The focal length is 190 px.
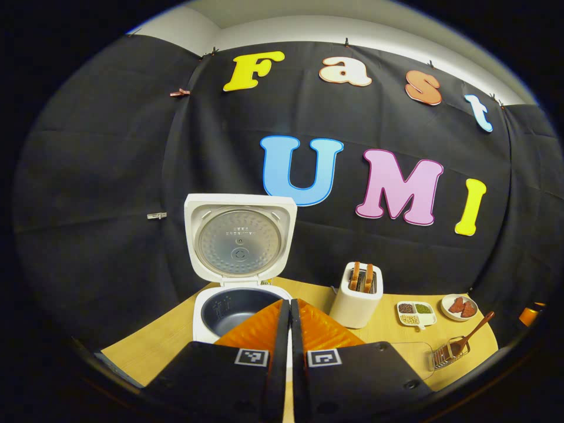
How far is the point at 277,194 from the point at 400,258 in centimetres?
57.5

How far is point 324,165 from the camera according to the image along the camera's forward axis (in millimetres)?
673

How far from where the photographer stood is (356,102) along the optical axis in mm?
589

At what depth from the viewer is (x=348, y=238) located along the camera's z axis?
673 millimetres

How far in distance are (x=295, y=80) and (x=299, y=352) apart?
0.941m

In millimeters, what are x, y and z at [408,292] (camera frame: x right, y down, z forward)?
(549, 398, 608)

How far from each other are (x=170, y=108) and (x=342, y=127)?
865mm

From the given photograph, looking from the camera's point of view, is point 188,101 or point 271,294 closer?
point 271,294

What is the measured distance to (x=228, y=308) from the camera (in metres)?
0.419

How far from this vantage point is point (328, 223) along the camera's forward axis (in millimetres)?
691

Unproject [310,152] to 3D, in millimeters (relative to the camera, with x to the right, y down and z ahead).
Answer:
(108, -258, 682)

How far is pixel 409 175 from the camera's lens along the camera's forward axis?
0.580 m

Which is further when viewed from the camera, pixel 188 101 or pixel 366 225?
pixel 188 101

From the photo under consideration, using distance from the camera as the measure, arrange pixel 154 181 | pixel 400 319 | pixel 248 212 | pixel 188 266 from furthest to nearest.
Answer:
pixel 188 266
pixel 154 181
pixel 400 319
pixel 248 212

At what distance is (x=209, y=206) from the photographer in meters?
0.356

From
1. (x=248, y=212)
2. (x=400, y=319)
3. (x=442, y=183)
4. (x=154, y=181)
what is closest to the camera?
(x=248, y=212)

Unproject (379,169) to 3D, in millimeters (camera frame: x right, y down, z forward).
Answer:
(358, -179, 614)

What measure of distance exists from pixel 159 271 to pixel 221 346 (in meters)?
0.995

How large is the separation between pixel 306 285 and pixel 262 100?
92.3cm

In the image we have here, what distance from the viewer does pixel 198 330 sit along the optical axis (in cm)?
27.0

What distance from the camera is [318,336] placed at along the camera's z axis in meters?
0.083

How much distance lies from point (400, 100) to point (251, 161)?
704 mm

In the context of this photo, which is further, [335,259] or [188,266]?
[188,266]
